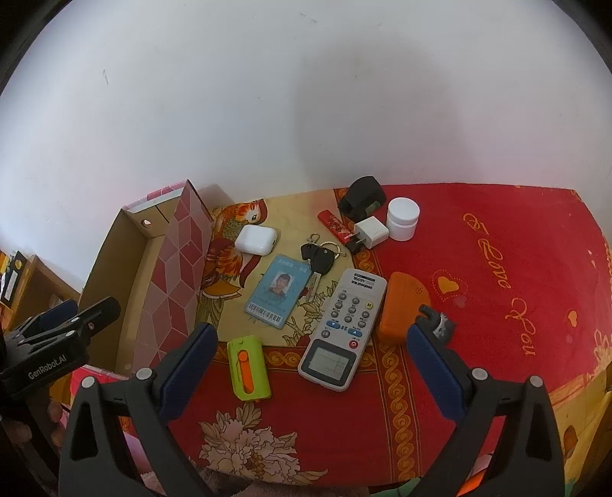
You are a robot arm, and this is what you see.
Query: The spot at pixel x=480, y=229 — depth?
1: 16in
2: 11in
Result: 2
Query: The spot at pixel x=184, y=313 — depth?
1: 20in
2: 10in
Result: 2
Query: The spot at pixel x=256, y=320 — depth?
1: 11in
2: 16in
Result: 1
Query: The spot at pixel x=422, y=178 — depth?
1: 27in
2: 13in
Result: 2
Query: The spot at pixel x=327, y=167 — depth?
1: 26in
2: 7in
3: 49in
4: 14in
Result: 4
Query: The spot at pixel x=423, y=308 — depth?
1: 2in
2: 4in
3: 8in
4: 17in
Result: 3
